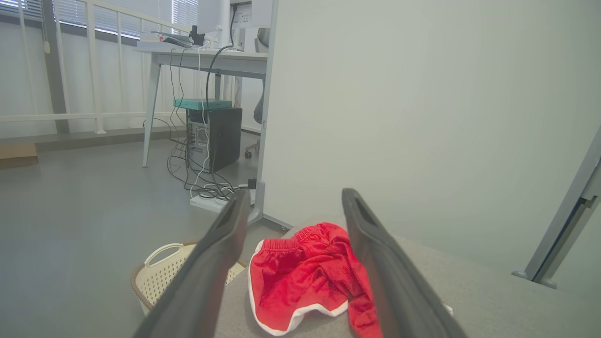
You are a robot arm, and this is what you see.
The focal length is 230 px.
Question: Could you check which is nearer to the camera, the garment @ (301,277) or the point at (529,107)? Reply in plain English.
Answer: The garment @ (301,277) is in front.

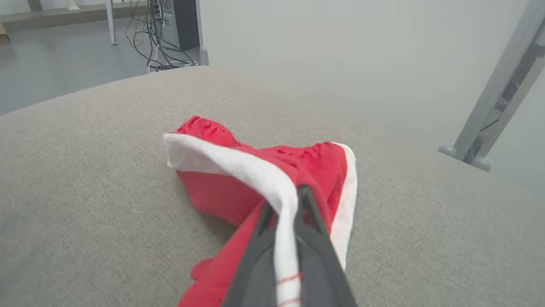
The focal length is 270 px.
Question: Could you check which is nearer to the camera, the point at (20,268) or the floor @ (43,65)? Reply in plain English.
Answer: The point at (20,268) is in front.

